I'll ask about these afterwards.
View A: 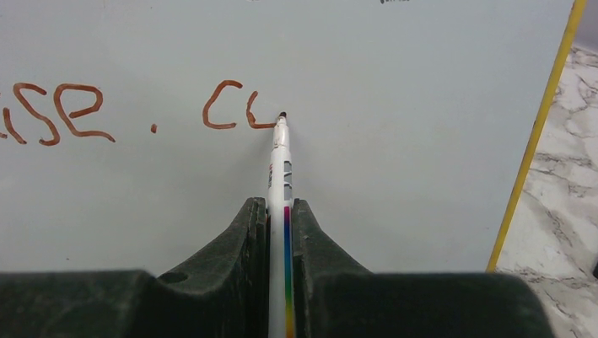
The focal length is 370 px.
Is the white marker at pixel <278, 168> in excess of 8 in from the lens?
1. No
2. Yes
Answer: 1
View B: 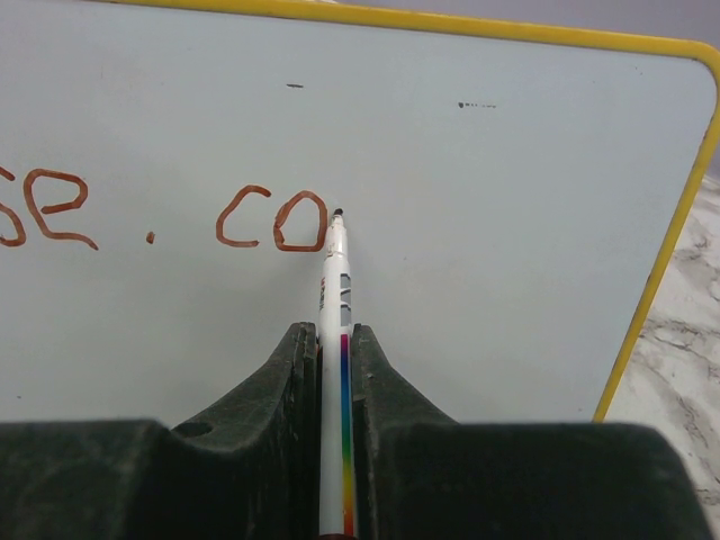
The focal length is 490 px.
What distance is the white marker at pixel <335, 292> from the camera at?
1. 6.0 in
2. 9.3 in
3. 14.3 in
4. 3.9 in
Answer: 1
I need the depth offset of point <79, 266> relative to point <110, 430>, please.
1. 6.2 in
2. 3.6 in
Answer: 1
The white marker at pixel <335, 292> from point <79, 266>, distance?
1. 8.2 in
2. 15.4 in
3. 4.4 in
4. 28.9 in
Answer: 3
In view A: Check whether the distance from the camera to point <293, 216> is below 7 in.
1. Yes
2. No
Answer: 1
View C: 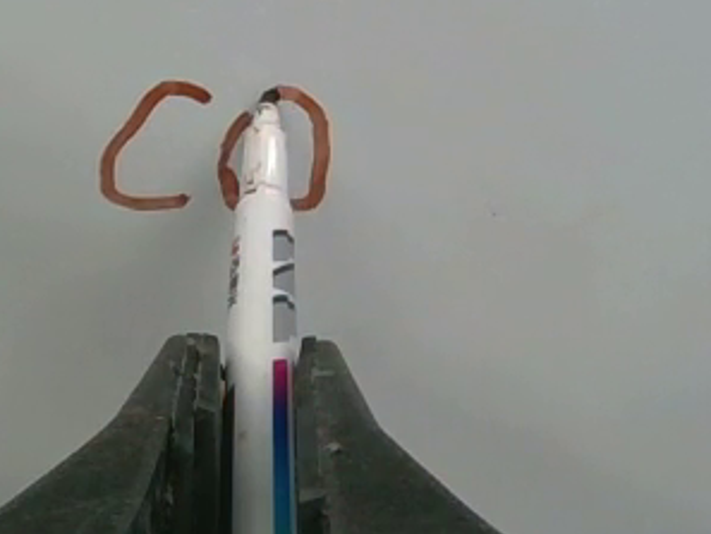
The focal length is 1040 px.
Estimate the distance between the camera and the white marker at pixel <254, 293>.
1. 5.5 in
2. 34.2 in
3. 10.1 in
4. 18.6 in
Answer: 1
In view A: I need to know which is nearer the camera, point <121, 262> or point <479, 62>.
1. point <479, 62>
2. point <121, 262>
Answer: 1
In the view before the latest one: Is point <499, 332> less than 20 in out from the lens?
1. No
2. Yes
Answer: 2
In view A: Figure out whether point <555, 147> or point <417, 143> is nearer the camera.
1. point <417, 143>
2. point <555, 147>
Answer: 1
